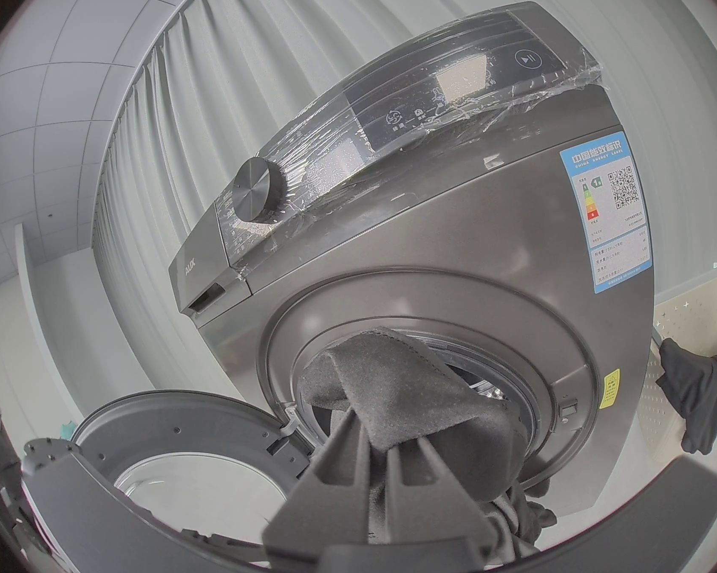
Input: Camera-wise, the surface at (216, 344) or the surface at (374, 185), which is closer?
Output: the surface at (374, 185)
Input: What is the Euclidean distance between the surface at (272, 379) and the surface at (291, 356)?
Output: 77mm
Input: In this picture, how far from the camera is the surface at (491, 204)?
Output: 127mm
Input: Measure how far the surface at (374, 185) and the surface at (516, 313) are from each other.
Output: 149mm
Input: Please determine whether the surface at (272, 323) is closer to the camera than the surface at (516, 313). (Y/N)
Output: N
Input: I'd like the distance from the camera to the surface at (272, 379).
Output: 312mm
